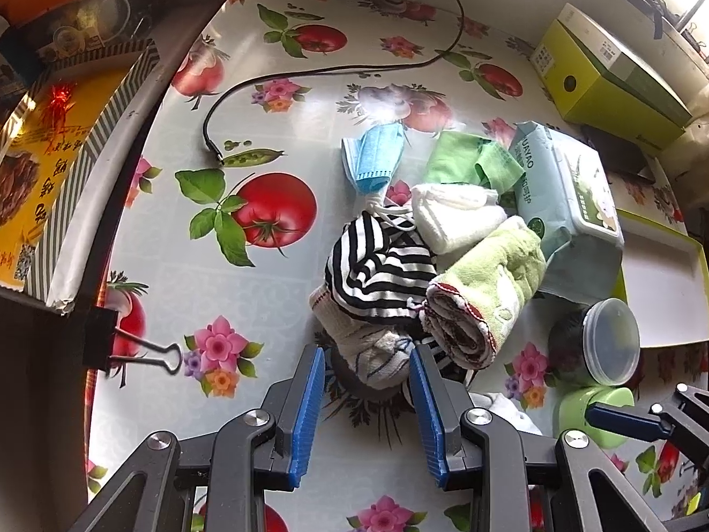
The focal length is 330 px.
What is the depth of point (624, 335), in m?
0.204
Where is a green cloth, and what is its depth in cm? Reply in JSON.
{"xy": [468, 159], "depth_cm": 28.2}
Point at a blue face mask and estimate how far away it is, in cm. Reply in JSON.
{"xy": [370, 159], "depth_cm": 22.8}
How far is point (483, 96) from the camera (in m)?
0.344
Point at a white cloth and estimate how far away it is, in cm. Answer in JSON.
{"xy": [453, 217], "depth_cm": 21.7}
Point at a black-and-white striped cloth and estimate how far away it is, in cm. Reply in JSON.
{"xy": [379, 270], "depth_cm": 19.6}
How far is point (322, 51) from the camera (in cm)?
32.6
